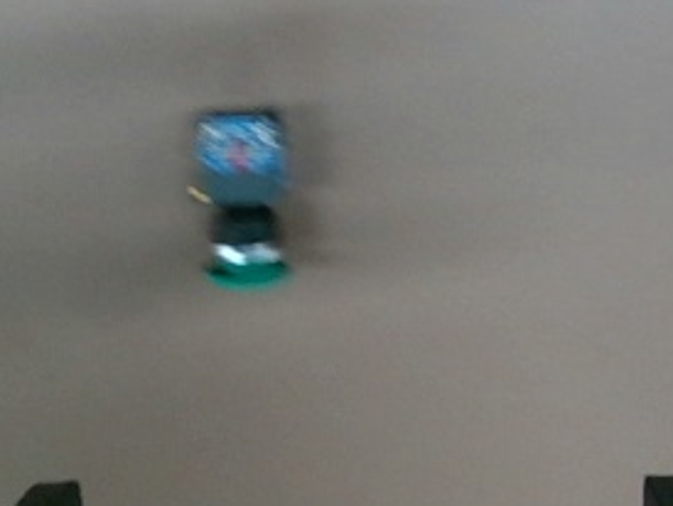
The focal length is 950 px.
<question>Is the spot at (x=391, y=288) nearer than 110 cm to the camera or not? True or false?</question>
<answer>True.</answer>
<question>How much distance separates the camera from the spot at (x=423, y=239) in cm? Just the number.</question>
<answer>45.0</answer>
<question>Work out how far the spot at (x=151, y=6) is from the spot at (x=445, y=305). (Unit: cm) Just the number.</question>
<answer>19.5</answer>
